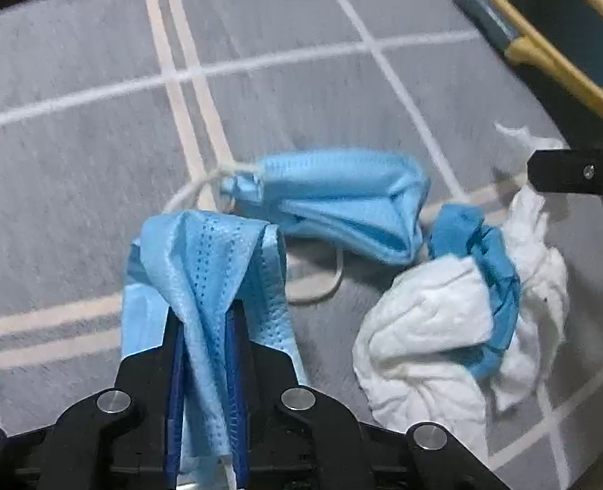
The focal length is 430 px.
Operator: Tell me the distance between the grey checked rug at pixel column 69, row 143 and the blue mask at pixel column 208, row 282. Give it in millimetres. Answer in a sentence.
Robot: I'd say 136 millimeters.
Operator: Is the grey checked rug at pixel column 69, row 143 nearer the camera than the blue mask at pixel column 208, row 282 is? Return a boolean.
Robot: False
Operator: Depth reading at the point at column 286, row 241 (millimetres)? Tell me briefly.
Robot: 195 millimeters.
